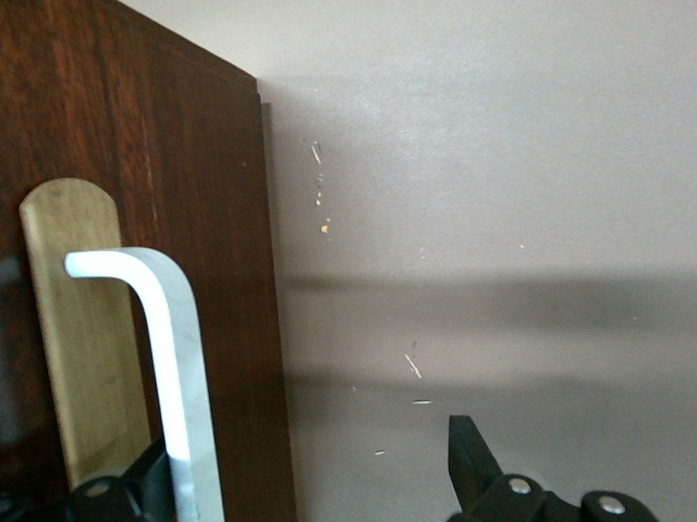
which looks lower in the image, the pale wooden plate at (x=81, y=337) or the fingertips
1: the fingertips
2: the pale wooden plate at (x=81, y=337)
1: the fingertips

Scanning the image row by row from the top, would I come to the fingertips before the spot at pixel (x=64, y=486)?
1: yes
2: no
1: yes

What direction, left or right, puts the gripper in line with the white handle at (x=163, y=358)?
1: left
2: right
1: left

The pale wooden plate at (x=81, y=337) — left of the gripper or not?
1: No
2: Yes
2: Yes

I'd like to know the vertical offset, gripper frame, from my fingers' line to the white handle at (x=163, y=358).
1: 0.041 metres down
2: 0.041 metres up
2: 0.041 metres up

